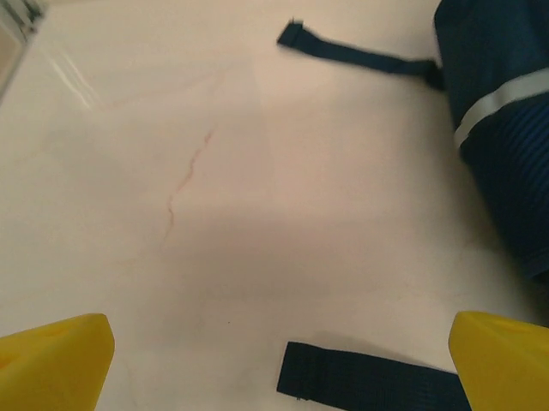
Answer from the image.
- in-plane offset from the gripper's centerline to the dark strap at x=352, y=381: right: 36 millimeters, down: 77 millimeters
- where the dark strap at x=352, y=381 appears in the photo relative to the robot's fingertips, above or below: below
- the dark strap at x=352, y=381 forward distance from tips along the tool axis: 41 millimeters
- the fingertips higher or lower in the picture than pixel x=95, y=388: higher
